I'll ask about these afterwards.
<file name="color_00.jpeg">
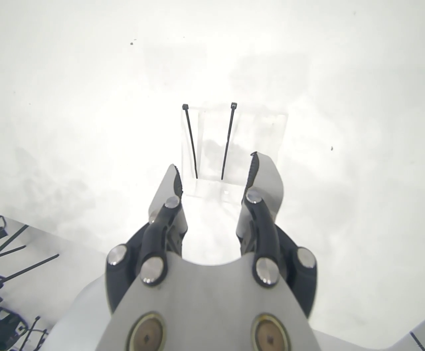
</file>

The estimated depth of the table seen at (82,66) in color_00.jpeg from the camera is eighteen centimetres.
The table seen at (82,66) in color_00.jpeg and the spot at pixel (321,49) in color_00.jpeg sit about twenty-six centimetres from each other.
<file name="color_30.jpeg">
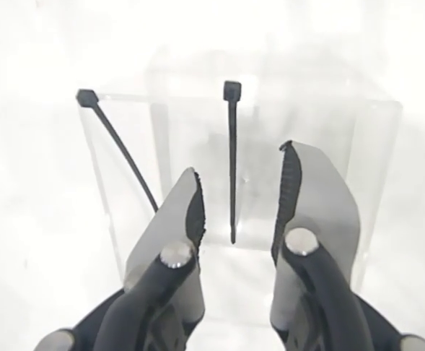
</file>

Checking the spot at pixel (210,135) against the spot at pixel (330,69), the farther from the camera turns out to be the spot at pixel (210,135).
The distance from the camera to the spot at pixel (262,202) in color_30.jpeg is fifteen centimetres.
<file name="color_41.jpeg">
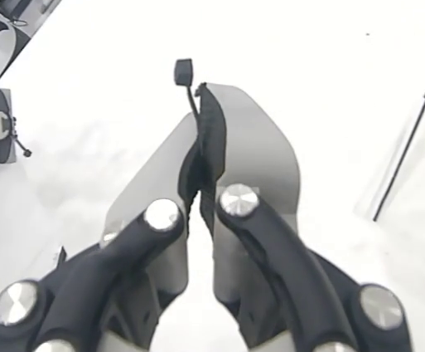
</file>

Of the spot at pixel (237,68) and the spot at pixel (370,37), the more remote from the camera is the spot at pixel (237,68).
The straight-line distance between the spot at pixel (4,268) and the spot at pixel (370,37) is one hundred seventy-seven centimetres.
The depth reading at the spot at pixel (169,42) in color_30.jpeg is thirteen centimetres.
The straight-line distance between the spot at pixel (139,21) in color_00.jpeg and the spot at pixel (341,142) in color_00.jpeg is twenty-four centimetres.
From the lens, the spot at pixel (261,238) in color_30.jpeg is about sixteen centimetres away.
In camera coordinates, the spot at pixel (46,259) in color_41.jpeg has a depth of one hundred fifty-five centimetres.
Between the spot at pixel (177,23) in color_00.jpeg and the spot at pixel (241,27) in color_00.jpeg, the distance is six centimetres.
